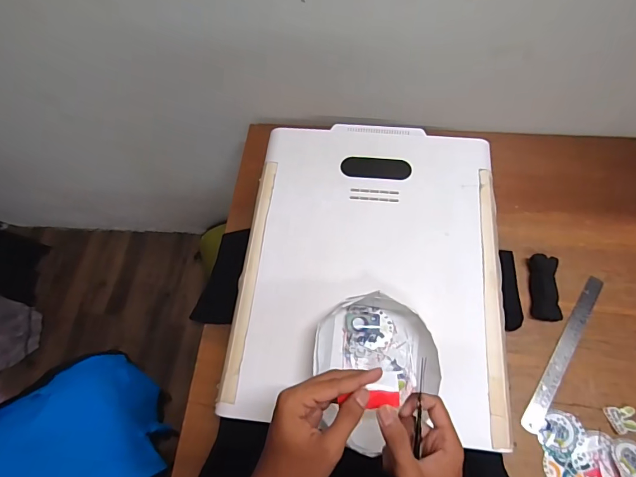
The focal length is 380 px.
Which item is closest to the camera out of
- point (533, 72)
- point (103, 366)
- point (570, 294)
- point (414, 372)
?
point (414, 372)

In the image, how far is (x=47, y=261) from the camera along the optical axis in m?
1.739

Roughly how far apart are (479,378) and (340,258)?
25.9 centimetres

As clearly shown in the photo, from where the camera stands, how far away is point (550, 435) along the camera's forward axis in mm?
643

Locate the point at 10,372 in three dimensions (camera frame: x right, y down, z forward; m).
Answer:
(-1.211, 0.527, 1.510)

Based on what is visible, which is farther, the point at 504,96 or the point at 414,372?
the point at 504,96

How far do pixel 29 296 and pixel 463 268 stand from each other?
6.266 feet

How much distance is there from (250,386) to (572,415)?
0.545m

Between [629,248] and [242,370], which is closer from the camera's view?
[242,370]

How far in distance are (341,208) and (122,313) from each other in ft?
4.342

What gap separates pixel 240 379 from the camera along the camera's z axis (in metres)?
0.547

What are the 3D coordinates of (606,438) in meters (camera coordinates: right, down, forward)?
(0.475, 0.329, 0.632)

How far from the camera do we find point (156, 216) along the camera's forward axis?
1726 millimetres

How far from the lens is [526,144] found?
913 mm

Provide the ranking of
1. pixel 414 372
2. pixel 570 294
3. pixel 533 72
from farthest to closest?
pixel 533 72 > pixel 570 294 > pixel 414 372

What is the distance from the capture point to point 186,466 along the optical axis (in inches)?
25.73

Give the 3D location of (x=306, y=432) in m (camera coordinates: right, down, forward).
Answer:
(-0.010, 0.176, 0.349)

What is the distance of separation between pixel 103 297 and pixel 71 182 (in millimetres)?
525

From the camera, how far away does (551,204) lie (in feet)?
2.764

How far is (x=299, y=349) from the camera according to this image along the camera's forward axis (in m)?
0.557

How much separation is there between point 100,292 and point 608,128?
72.29 inches

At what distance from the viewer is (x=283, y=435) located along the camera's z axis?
1.139 ft

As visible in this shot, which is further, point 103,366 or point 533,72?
point 103,366
